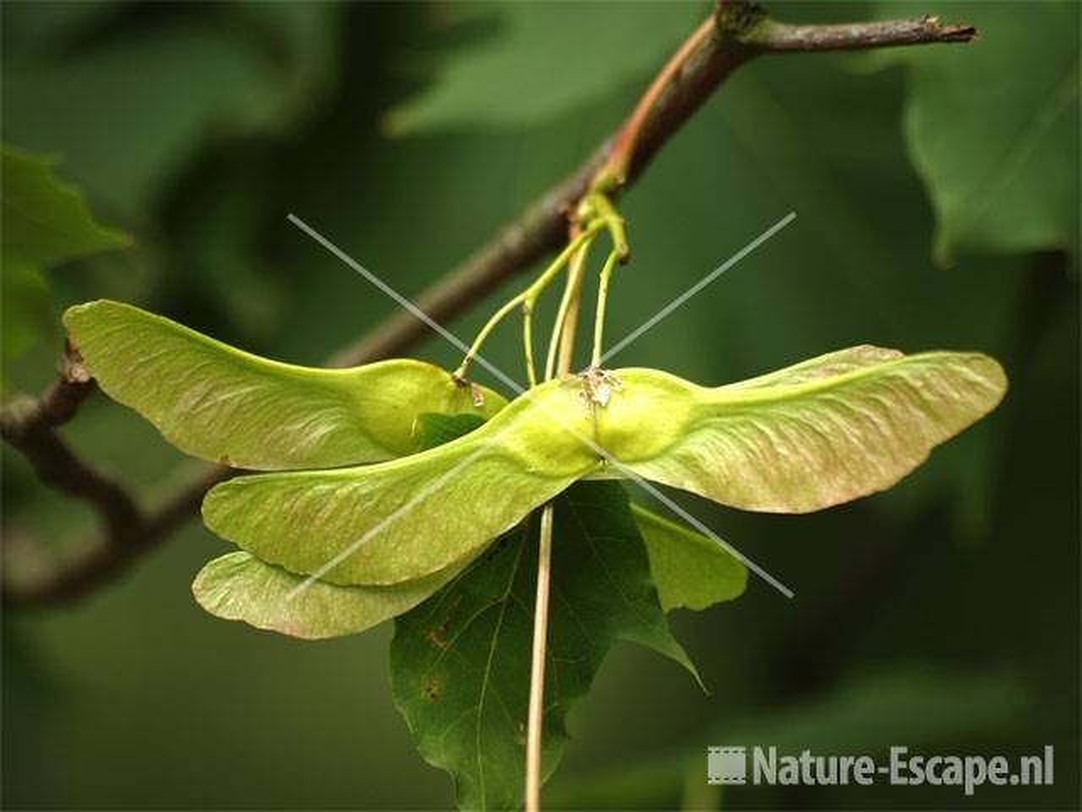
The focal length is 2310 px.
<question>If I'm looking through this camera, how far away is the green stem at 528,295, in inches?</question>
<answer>9.0 in</answer>
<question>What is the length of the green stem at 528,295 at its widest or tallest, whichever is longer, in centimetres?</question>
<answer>2.1 cm</answer>
